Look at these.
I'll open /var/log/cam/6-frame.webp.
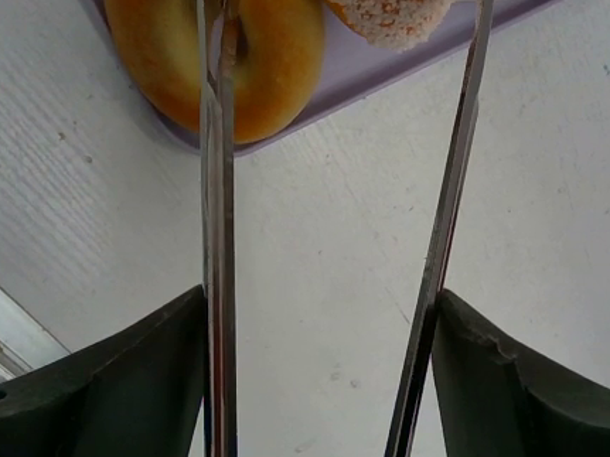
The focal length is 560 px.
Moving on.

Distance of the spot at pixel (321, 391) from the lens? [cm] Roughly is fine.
around 34cm
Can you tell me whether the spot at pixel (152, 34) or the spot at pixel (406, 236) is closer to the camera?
the spot at pixel (152, 34)
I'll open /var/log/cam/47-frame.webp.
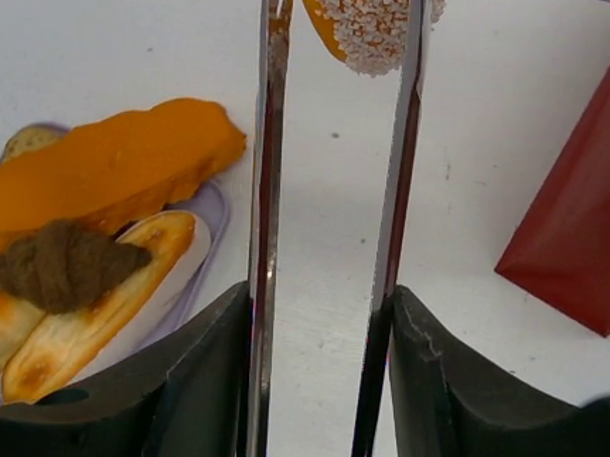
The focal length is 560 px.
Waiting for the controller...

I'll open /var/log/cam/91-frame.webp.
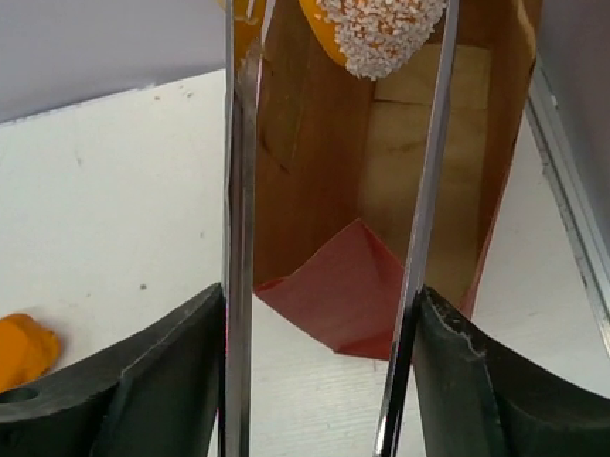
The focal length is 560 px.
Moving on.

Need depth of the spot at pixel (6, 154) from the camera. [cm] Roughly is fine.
around 62cm
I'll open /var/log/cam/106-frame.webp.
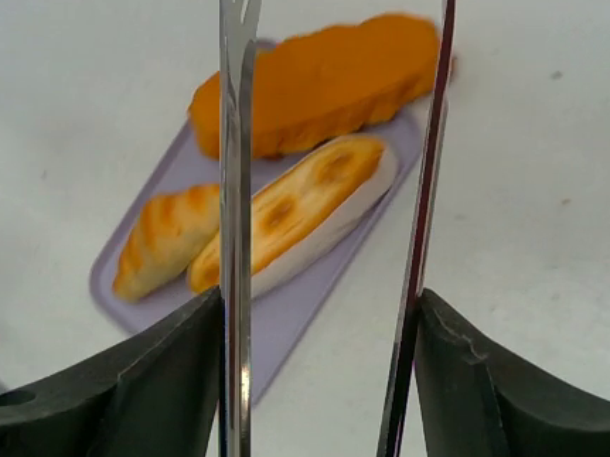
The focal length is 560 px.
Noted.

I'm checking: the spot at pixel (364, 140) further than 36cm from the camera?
yes
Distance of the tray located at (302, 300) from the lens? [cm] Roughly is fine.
around 48cm
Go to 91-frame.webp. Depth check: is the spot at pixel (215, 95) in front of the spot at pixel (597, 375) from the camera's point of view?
no
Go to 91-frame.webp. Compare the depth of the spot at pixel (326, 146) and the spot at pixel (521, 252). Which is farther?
the spot at pixel (521, 252)
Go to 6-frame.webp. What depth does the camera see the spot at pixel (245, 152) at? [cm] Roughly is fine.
around 27cm
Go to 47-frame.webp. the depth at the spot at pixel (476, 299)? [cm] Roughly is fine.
around 48cm
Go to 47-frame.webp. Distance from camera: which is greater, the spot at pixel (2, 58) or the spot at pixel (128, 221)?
the spot at pixel (2, 58)
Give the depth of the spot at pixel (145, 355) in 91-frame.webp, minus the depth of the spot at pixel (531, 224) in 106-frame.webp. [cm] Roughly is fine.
-33cm
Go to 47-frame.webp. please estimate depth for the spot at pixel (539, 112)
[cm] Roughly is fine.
around 53cm
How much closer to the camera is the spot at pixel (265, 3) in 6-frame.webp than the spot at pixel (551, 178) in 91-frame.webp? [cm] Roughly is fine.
30cm
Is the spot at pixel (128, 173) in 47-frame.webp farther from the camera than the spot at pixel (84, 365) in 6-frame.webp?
yes
